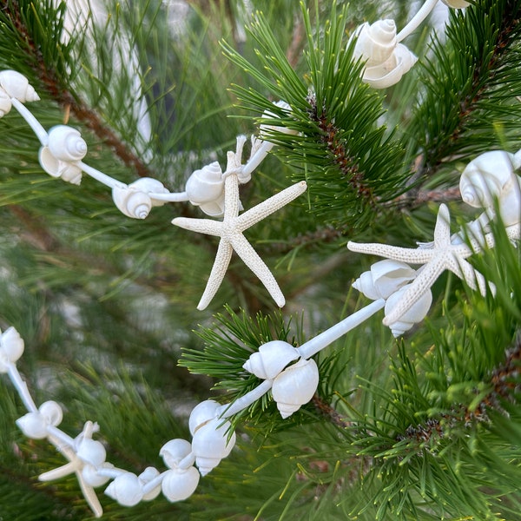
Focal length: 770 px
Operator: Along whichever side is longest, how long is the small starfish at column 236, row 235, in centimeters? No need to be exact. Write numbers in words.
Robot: seven centimetres
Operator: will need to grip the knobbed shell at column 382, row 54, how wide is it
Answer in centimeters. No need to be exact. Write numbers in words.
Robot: two centimetres
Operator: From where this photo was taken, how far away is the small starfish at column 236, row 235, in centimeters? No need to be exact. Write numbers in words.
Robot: thirty-four centimetres
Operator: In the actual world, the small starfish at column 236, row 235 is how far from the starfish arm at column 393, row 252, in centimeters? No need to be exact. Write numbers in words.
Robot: seven centimetres
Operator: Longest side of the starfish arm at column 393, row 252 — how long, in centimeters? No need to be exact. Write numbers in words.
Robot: three centimetres
